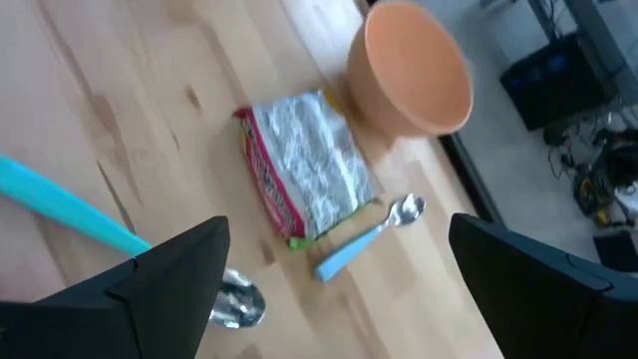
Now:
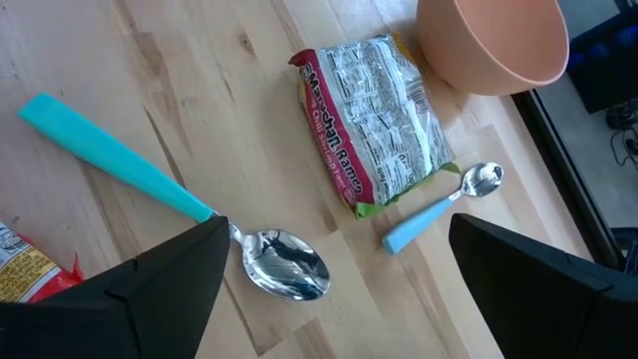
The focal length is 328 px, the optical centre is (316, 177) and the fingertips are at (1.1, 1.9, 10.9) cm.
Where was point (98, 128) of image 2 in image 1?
[52, 185]
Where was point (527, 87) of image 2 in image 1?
[438, 133]
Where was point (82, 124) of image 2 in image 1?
[37, 183]
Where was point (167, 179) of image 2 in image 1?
[116, 225]
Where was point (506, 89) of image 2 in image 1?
[421, 134]
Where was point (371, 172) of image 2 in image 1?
[302, 212]
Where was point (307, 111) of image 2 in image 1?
[247, 158]
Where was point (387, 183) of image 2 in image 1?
[316, 221]
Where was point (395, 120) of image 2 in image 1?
[323, 166]
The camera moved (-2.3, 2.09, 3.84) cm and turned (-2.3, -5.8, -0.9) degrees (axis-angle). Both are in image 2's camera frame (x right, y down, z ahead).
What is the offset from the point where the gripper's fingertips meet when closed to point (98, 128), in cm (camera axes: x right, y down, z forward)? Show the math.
In image 1: (52, 185)
Lens distortion: small
With the camera's turn undone = (52, 185) rotated by (2.3, 5.8, 0.9) degrees = (103, 168)
Parallax in y = 168 − 128 = 40 px
Pixels from centre = 168 − 177 = -9 px
Depth = (focal length × move down − pixels from centre × move ahead) ÷ parallax = (328 × 2.09 − (-9) × 3.84) ÷ 40 = (685.52 − (-34.56)) ÷ 40 = 720.08 ÷ 40 = 18.0 cm
Right of the camera ≈ -12.2 cm
Down from the camera ≈ -2.7 cm
Offset = (right, down, depth) − fingertips = (-12.2, -2.7, 18.0) − (1.1, 1.9, 10.9) = (-13.3, -4.6, 7.1) cm
Would closing now pinch that exact spot? no
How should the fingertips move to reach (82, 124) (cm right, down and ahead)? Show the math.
In image 1: (37, 183)
Lens distortion: small
With the camera's turn undone = (37, 183) rotated by (2.3, 5.8, 0.9) degrees = (90, 166)
Parallax in y = 166 − 124 = 42 px
Pixels from centre = 166 − 177 = -11 px
Depth = (focal length × move down − pixels from centre × move ahead) ÷ parallax = (328 × 2.09 − (-11) × 3.84) ÷ 42 = (685.52 − (-42.24)) ÷ 42 = 727.76 ÷ 42 = 17.3 cm
Right of the camera ≈ -12.6 cm
Down from the camera ≈ -2.8 cm
Offset = (right, down, depth) − fingertips = (-12.6, -2.8, 17.3) − (1.1, 1.9, 10.9) = (-13.7, -4.7, 6.4) cm
Would closing now pinch that exact spot? no
